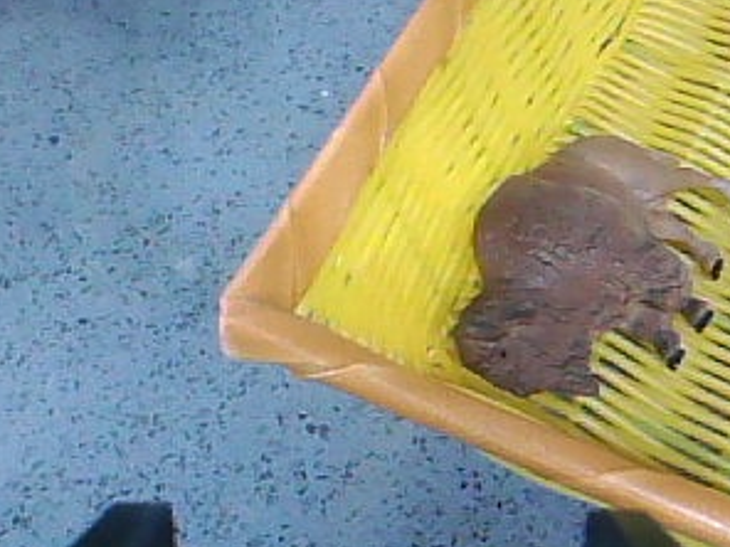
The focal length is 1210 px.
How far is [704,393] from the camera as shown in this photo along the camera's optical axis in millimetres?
302

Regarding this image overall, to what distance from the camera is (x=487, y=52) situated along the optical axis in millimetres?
306

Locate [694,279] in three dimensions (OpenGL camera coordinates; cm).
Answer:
(8.7, -0.2, -32.2)

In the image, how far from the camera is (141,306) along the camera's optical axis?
0.335 metres

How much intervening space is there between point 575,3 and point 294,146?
0.092 metres

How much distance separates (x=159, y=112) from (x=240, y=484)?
130 millimetres

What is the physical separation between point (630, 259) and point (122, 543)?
0.209 meters

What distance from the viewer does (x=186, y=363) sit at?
0.324 m

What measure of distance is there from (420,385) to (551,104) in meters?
0.140

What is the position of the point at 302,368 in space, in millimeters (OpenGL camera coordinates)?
(-12, -18, -228)

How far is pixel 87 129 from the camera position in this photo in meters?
0.372

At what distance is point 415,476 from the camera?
303mm

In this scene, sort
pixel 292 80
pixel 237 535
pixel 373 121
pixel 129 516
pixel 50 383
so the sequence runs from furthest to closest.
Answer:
pixel 292 80, pixel 50 383, pixel 237 535, pixel 373 121, pixel 129 516

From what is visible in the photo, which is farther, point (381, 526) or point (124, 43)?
point (124, 43)

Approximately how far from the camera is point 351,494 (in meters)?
0.300

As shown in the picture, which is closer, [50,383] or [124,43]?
[50,383]

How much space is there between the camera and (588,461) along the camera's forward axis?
0.218 metres

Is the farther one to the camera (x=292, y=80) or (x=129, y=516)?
(x=292, y=80)

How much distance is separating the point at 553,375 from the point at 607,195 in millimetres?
49

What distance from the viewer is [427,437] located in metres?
0.310

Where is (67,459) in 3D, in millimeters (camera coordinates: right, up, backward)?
(-75, -47, -308)

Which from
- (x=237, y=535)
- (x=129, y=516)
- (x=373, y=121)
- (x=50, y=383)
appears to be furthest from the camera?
(x=50, y=383)

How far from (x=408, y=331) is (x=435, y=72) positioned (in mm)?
61
